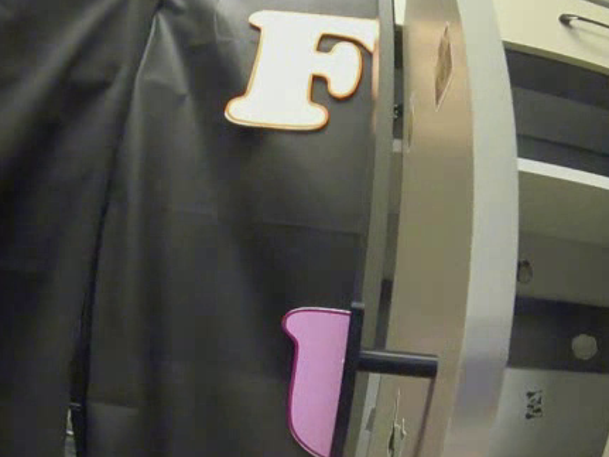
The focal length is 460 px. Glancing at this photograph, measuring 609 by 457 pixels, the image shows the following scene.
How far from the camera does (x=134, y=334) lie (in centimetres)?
66.9

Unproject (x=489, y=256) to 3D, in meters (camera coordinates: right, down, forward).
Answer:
(0.054, 0.007, 0.124)

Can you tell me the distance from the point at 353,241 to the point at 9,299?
510mm

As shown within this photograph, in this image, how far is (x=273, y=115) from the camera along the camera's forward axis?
0.746 metres

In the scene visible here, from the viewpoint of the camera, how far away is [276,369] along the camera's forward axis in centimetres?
68.9

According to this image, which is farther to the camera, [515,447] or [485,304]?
[515,447]

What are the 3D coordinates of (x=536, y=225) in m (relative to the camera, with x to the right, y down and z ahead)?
(0.328, -0.018, 0.584)

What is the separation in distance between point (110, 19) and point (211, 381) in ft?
2.420

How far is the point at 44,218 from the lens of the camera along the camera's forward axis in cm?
55.7

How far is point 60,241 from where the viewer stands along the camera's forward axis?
591 millimetres

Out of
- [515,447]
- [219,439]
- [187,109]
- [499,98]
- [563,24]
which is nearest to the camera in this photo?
[499,98]

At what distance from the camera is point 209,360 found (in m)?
0.692

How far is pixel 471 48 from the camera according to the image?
142 millimetres

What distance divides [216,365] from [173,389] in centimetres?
9.0

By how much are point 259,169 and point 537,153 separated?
17.94 inches

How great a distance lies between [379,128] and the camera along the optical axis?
0.425 m

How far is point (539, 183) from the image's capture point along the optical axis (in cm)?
42.8

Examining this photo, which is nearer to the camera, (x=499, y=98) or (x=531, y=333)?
(x=499, y=98)

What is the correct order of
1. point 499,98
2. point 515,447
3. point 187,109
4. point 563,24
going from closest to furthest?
point 499,98, point 563,24, point 515,447, point 187,109

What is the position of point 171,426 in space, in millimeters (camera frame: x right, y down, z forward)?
(-223, 373, 666)

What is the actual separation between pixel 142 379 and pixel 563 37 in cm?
81.2

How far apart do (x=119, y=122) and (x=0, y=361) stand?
0.475 meters

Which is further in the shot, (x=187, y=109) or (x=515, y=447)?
(x=187, y=109)
